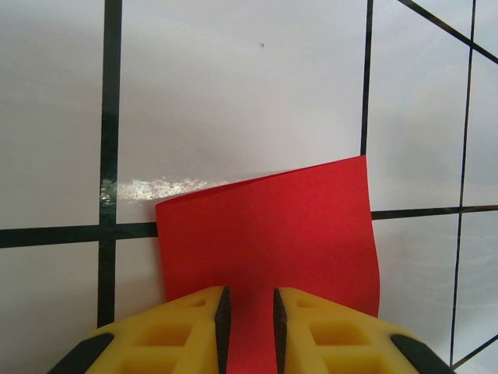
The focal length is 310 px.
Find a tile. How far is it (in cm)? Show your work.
Pixel: (419, 66)
Edges: (412, 207), (421, 17)
Apparent size = √((421 - 412)² + (207 - 17)²) = 190 px
True size ≈ 9.5 cm
Depth = focal length · true size / apparent size = 310 · 9.5 / 190 = 15.5 cm
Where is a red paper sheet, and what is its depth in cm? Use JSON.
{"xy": [292, 229], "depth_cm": 11.0}
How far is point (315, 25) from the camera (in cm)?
11.2
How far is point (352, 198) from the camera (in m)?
0.128
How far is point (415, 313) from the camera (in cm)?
16.3
